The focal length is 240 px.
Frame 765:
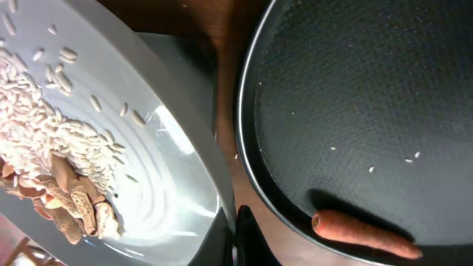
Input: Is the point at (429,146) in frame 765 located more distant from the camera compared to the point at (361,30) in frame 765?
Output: yes
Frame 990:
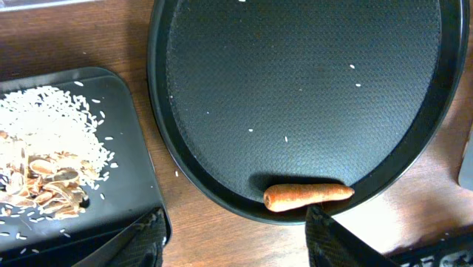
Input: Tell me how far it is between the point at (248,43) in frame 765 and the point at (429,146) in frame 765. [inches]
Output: 7.1
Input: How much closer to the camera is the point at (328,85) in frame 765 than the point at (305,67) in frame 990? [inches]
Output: 2.8
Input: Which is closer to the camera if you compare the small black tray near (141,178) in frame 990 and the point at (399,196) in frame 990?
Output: small black tray near (141,178) in frame 990
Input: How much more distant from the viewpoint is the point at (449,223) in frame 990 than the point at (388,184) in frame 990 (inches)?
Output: 3.4
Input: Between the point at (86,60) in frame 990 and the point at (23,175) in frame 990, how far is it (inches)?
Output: 4.8
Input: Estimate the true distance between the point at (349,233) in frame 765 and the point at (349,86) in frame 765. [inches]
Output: 6.0
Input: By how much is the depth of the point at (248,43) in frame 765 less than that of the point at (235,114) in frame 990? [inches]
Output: 3.3
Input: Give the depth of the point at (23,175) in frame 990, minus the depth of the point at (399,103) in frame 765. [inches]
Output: 1.2
